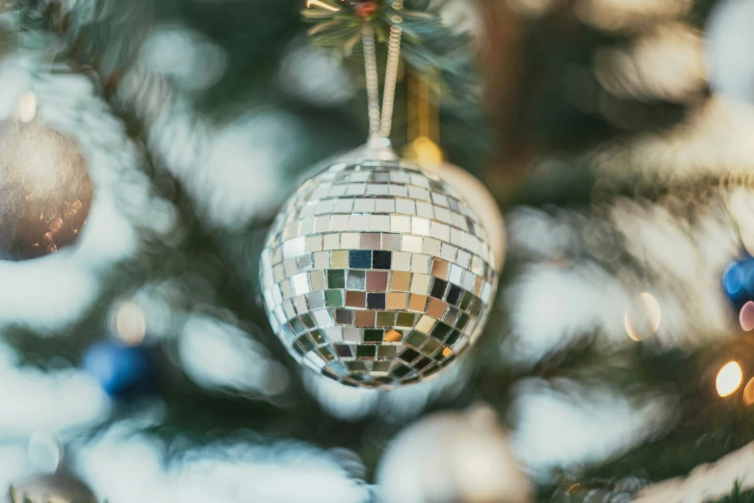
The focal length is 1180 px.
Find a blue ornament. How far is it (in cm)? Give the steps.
Location: (119, 368)
Edge pixels: (84, 355), (152, 382)
Size in pixels = √((152 - 84)² + (382 - 355)²) = 73 px
Real size ≈ 2.8 cm
Depth = focal length × real size / size in pixels = 1180 × 2.8 / 73 = 45.3 cm
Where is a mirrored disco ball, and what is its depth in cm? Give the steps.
Location: (377, 275)
Edge pixels: (264, 251), (493, 296)
Size in pixels = √((493 - 264)² + (296 - 251)²) = 233 px
Real size ≈ 6.3 cm
Depth = focal length × real size / size in pixels = 1180 × 6.3 / 233 = 31.9 cm
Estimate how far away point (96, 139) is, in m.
0.409
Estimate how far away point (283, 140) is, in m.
0.519
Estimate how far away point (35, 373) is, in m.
0.477
